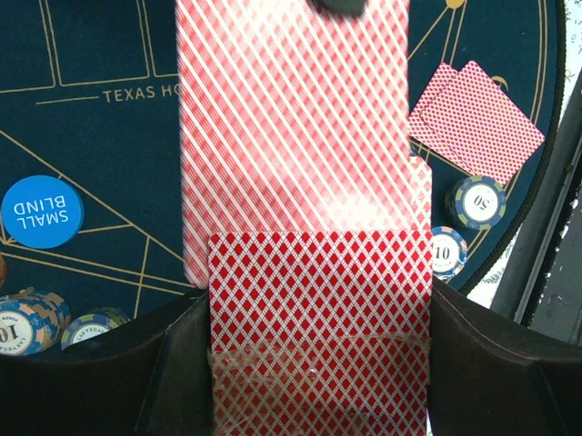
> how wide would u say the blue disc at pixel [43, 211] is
About 5.2 centimetres across.
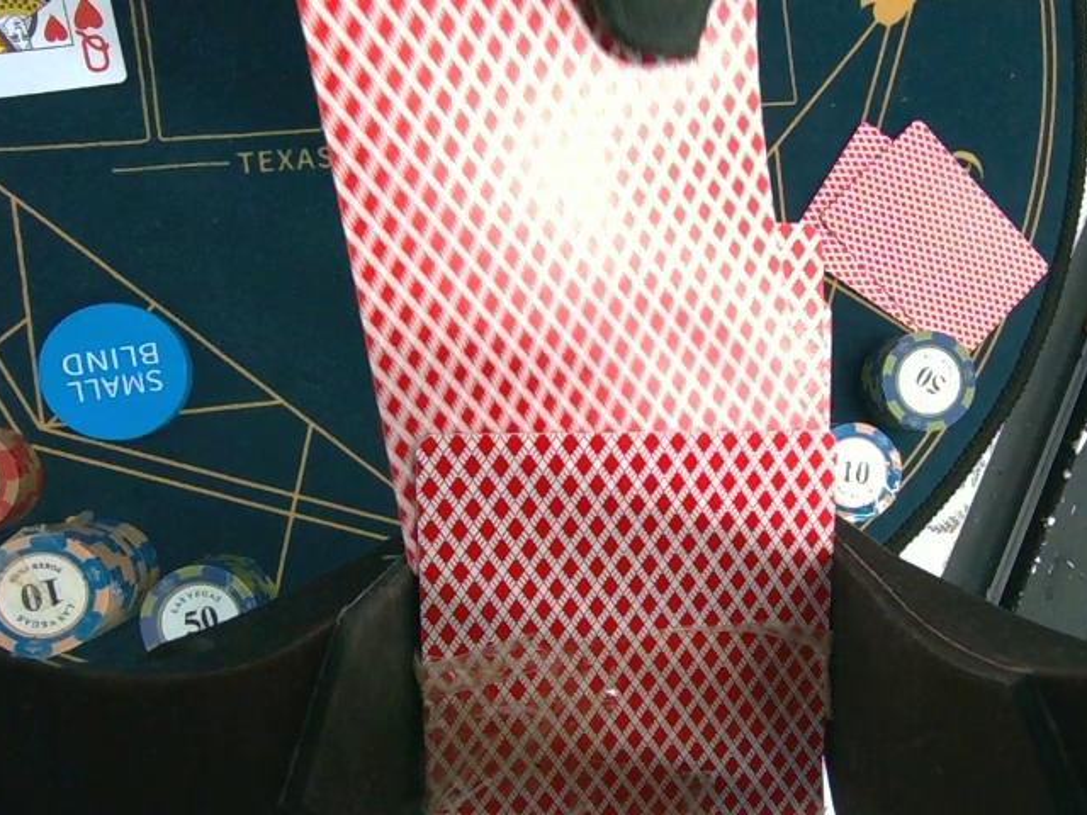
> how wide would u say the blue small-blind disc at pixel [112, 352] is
About 5.2 centimetres across.
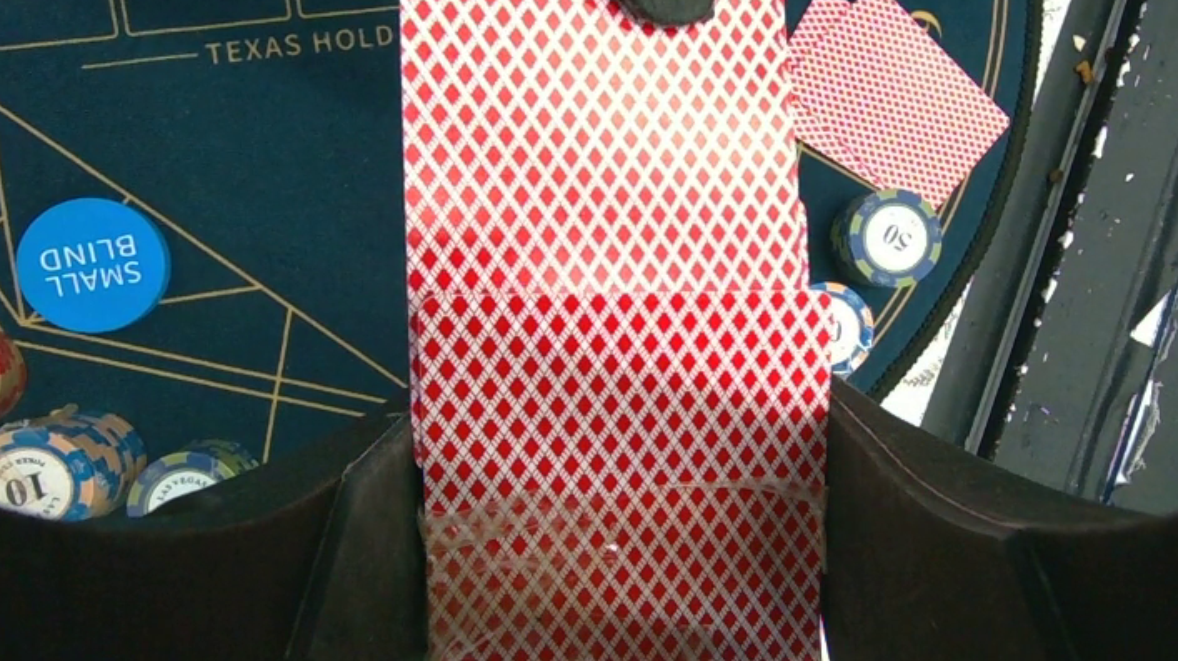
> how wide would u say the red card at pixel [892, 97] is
About 8.7 centimetres across.
